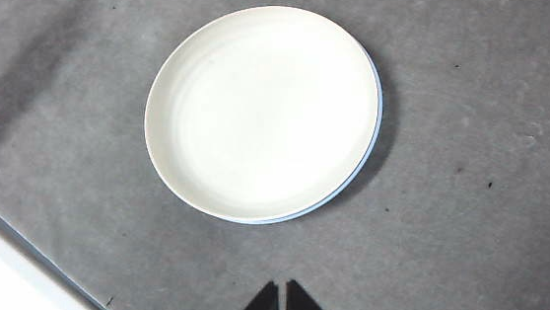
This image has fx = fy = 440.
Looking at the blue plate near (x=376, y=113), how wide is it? 21.2 cm
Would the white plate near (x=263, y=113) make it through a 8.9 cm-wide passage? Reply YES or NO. NO
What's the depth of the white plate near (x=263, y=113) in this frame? 40.6 cm
